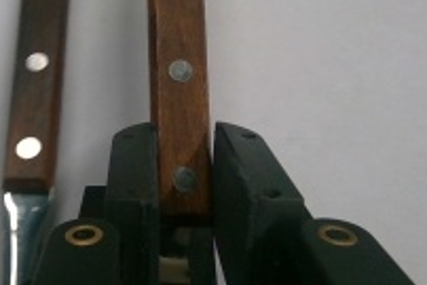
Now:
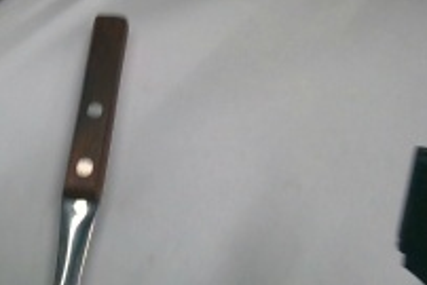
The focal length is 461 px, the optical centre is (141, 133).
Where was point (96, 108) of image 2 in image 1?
[38, 61]
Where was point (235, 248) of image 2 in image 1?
hidden
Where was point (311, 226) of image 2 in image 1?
[319, 195]
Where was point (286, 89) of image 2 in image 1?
[282, 9]
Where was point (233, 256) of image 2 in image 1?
hidden
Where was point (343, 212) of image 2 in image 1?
[356, 172]
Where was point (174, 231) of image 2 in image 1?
hidden
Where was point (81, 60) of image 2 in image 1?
out of view
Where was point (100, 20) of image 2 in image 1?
out of view
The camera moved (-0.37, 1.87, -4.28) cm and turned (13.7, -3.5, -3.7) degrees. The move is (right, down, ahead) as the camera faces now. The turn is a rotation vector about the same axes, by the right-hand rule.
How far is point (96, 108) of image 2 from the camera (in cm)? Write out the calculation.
Same point in image 1: (38, 61)
Lens distortion: small
Corrected for the turn = (38, 61) rotated by (-13.7, 3.5, 3.7) degrees = (69, 167)
Parallax in y = 167 - 108 = 59 px
Pixels from centre = 167 - 133 = 34 px
Depth = (focal length × move down - pixels from centre × move ahead) / parallax = (461 × 1.87 - 34 × (-4.28)) / 59 = (862.07 - (-145.52)) / 59 = 1007.59 / 59 = 17.1 cm
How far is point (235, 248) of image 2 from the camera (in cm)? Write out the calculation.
Same point in image 1: hidden, so can't triangulate
Estimated depth ≈ 15.7 cm
